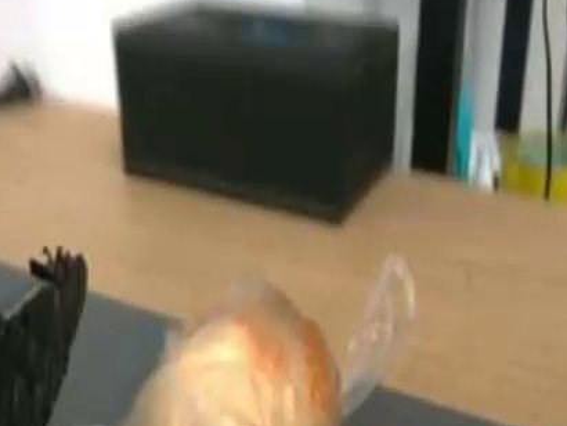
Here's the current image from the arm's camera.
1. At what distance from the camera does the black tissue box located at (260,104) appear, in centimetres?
That's 49.1 centimetres.
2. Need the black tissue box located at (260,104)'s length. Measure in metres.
I'd put the black tissue box located at (260,104) at 0.223 metres.
